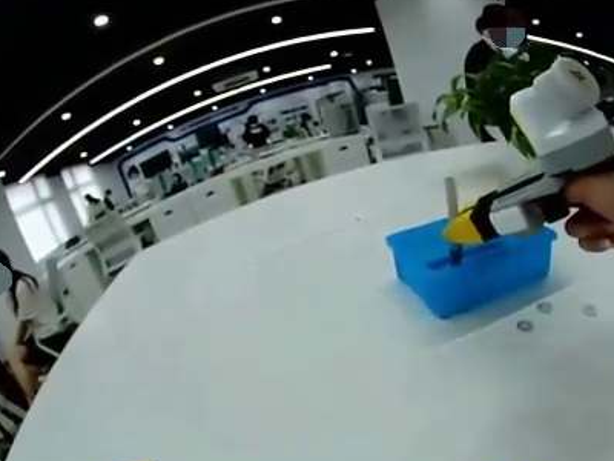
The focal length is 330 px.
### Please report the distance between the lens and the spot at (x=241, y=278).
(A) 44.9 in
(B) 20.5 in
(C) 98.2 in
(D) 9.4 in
(B)

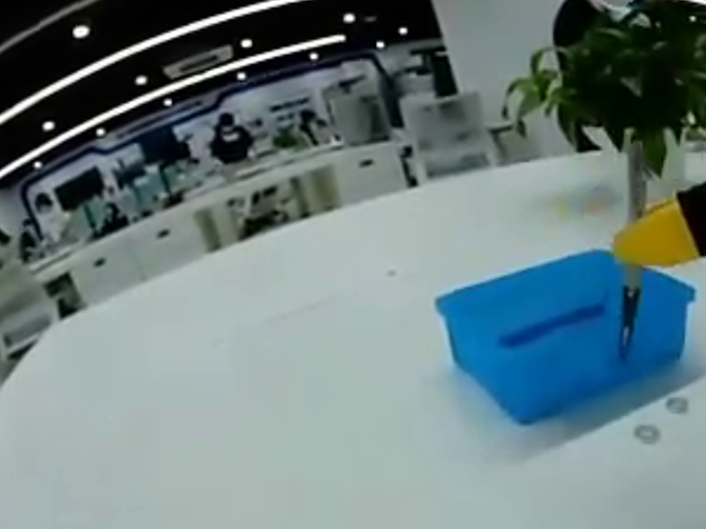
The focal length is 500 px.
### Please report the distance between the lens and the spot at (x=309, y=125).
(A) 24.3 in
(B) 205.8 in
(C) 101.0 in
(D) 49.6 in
(B)

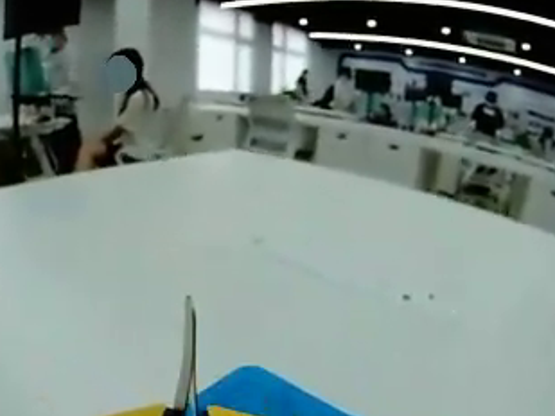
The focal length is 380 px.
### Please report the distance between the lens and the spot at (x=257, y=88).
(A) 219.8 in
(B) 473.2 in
(A)

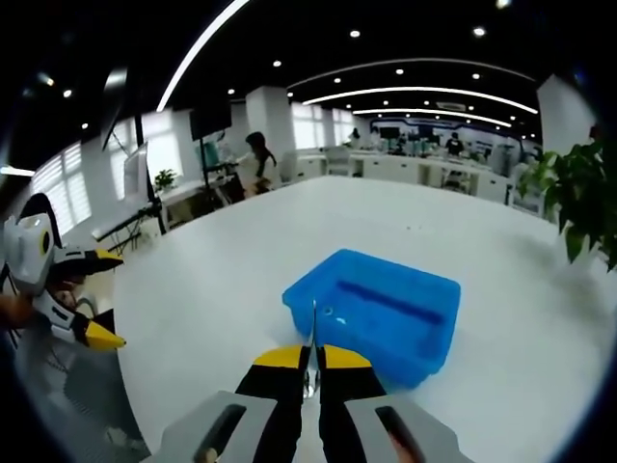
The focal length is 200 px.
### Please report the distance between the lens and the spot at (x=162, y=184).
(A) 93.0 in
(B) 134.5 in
(A)

